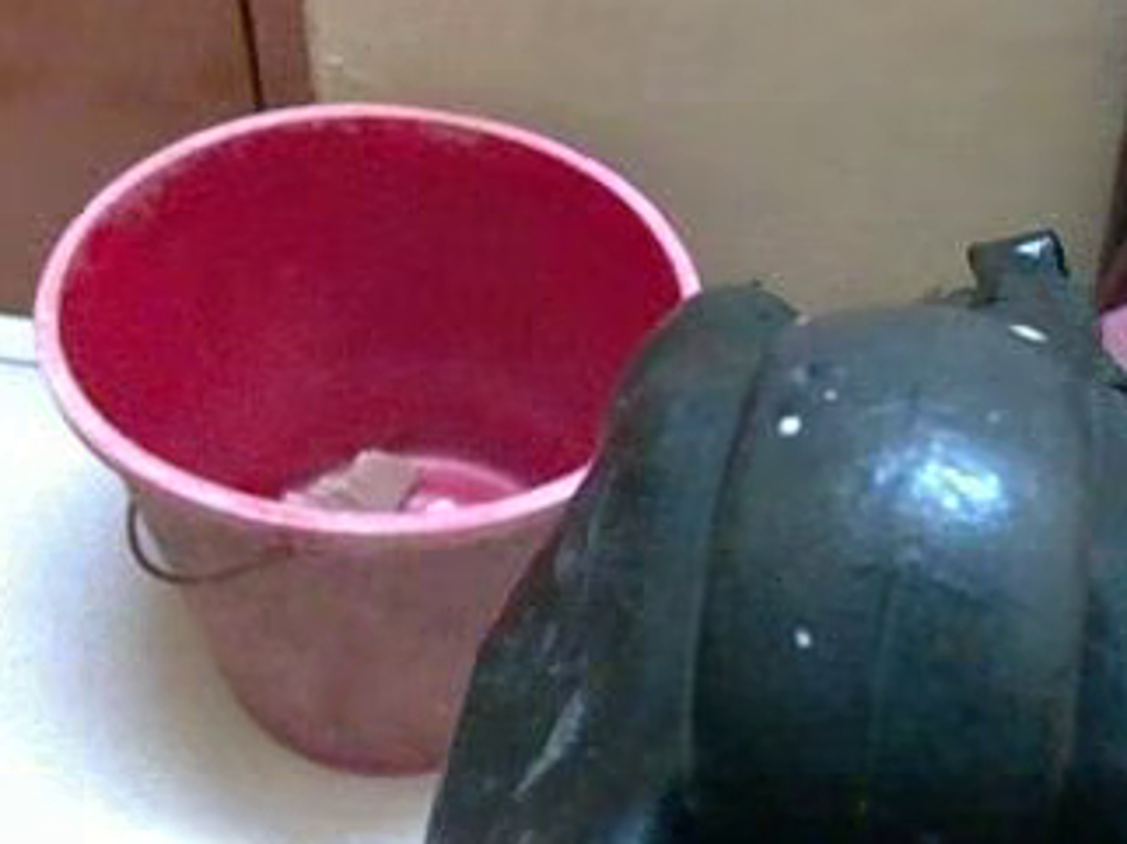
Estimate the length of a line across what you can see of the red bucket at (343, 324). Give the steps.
True size ≈ 27.5 cm
Edges: (191, 612), (453, 117)
Size in pixels = sqrt((453 - 191)^2 + (612 - 117)^2) = 560 px
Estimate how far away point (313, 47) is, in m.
0.788
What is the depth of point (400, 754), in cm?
76.9
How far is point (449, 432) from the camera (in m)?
0.868
